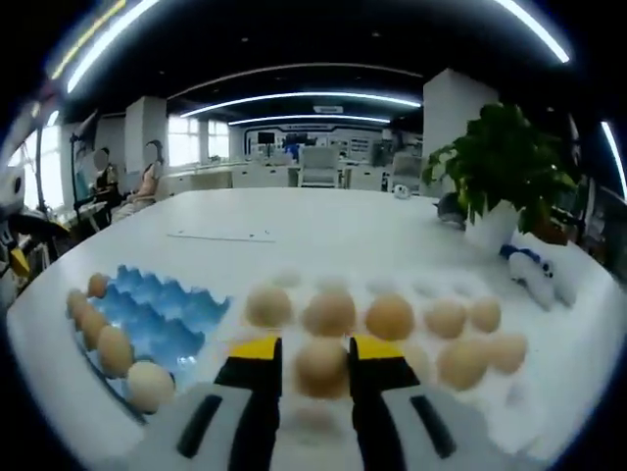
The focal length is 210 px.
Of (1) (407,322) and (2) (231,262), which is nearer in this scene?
(1) (407,322)

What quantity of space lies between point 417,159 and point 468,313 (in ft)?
8.292

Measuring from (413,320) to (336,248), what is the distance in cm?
21.7

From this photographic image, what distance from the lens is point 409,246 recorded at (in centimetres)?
35.8

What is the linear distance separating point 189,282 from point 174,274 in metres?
0.042

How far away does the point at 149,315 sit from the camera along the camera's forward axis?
0.466 feet

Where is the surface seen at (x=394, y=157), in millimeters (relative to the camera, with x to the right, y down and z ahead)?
(919, -1003, 2152)

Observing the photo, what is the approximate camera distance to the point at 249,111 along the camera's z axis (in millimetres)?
4854

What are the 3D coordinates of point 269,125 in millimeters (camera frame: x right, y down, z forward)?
(-1333, -3382, 5120)

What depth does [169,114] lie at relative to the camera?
348.4cm

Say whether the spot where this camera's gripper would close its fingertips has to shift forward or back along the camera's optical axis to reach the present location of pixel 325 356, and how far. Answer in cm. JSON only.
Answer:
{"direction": "back", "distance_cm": 1.9}

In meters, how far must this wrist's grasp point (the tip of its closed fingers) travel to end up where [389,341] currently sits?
0.046

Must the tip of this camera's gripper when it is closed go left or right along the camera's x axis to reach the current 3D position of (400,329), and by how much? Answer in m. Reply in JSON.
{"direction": "right", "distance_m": 0.051}

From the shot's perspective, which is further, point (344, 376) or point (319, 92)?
point (319, 92)

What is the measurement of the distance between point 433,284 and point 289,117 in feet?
19.857

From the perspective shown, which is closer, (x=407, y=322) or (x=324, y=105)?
(x=407, y=322)

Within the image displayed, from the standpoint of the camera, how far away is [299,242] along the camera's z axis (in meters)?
0.364

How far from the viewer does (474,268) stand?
27.9 centimetres

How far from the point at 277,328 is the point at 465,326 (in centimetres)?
14.8

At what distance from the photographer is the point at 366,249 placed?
343mm

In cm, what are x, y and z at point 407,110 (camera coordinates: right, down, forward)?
(255.8, -372.9, 450.6)

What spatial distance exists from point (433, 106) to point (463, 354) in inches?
140.54

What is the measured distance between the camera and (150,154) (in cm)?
269.2

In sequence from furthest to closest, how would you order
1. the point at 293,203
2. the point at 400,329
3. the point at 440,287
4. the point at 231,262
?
the point at 293,203, the point at 231,262, the point at 440,287, the point at 400,329

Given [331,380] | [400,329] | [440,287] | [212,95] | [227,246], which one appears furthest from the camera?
[212,95]

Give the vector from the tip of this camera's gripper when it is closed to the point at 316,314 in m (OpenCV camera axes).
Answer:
(-0.011, -0.003, 0.018)

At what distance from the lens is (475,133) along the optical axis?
28.8cm
